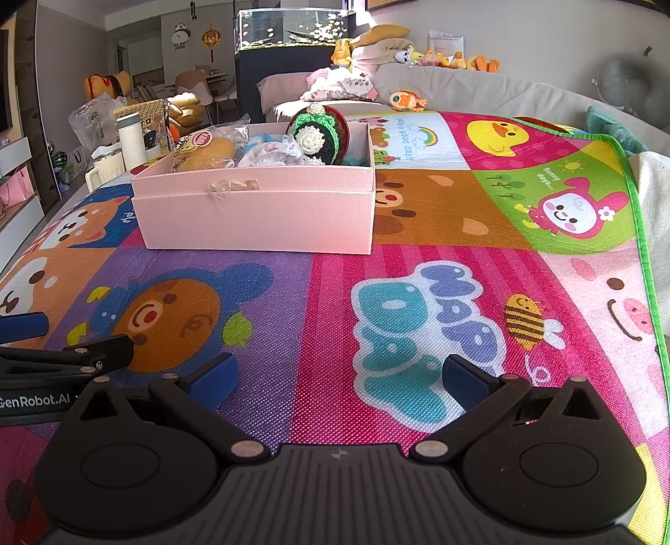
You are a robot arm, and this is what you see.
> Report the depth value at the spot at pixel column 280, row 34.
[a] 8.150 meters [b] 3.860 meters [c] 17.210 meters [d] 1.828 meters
d
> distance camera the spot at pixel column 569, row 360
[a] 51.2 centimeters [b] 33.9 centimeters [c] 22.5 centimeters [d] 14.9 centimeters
d
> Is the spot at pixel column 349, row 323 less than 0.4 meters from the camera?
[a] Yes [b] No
a
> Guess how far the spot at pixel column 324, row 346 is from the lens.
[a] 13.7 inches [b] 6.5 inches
b
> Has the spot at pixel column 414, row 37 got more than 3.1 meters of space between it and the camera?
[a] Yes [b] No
b
